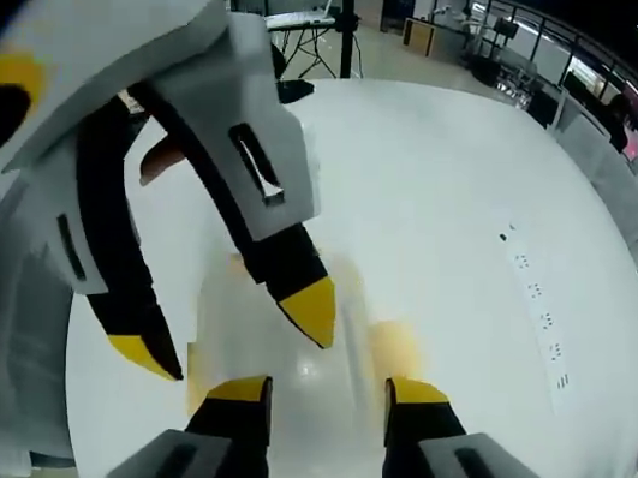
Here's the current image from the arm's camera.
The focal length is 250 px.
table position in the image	(454, 213)
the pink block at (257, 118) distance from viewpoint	no pink block in this image
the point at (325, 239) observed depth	264 millimeters
